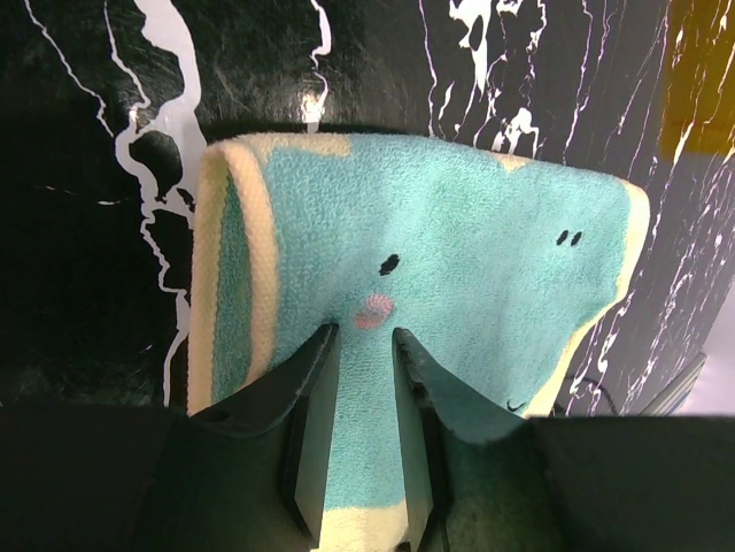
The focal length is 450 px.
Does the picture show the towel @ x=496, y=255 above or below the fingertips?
above

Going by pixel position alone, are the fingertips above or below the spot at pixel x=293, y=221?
below

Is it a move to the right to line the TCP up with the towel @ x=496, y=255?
yes

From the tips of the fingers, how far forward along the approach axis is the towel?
4.8 cm

